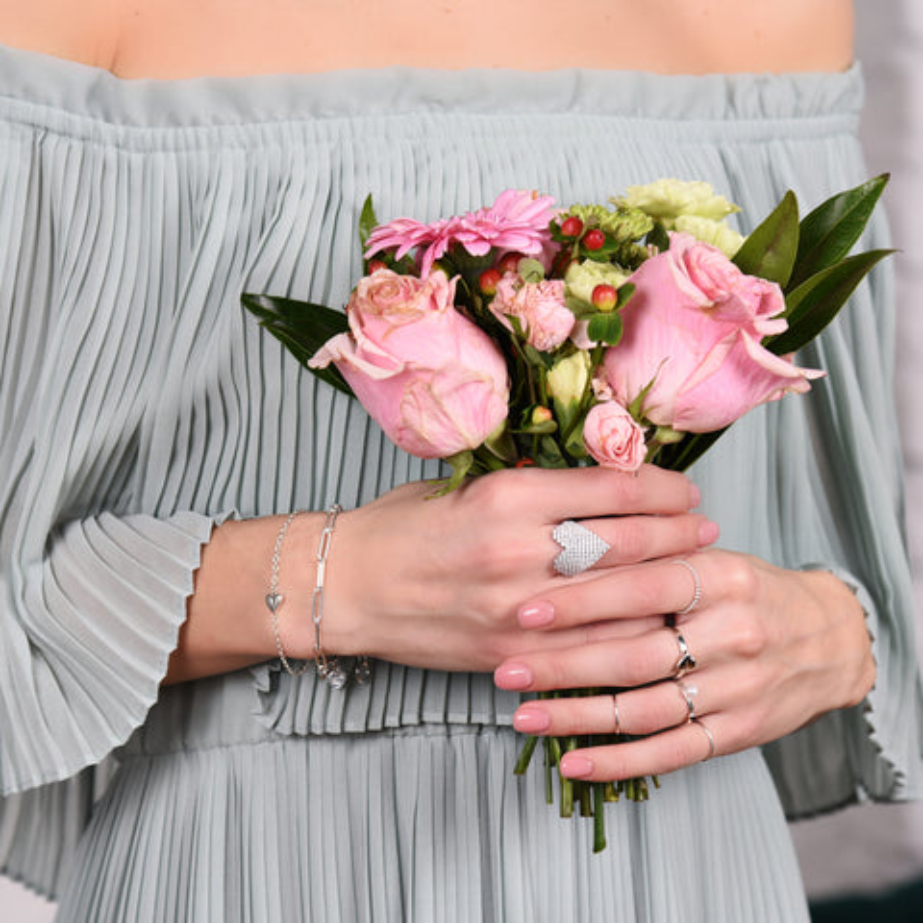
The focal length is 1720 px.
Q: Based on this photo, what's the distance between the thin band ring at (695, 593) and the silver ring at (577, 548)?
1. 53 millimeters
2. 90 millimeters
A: 1. 53 millimeters
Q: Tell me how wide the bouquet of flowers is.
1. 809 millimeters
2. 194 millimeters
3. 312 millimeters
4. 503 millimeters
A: 2. 194 millimeters
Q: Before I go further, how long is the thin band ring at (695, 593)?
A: 19 millimeters
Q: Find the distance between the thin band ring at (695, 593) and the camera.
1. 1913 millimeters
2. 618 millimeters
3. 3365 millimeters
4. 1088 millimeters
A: 2. 618 millimeters
